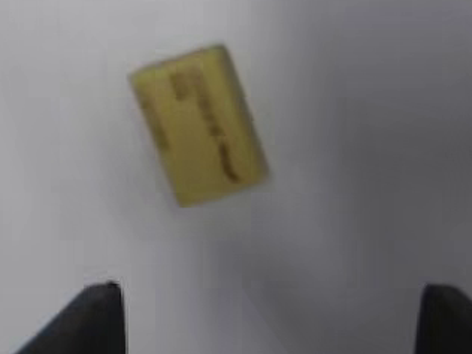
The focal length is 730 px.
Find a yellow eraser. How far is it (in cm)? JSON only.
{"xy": [188, 94], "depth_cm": 16.3}
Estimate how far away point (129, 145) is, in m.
0.18
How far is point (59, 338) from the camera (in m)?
0.10
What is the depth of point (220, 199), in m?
0.18
